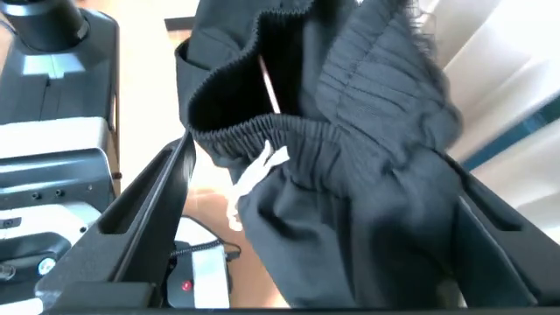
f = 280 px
Depth-wise, how much farther is the surface at [214, 220] than the surface at [77, 97]? Reply in plain English. The distance from the camera to the surface at [214, 220] minus the distance to the surface at [77, 97] comes out to 32.3 inches.
Can you tell me which is farther away, the surface at [166, 14] or the surface at [234, 277]? Reply in plain English. In this photo, of the surface at [166, 14] and the surface at [234, 277], the more distant one is the surface at [166, 14].
Which is at less depth: the surface at [90, 52] or the surface at [222, 292]? Reply in plain English. Of the surface at [90, 52] and the surface at [222, 292], the one in front from the camera's view is the surface at [90, 52].
How far off is the surface at [166, 14] from the surface at [77, 97]? Reply in plain English. The surface at [77, 97] and the surface at [166, 14] are 59.3 inches apart.
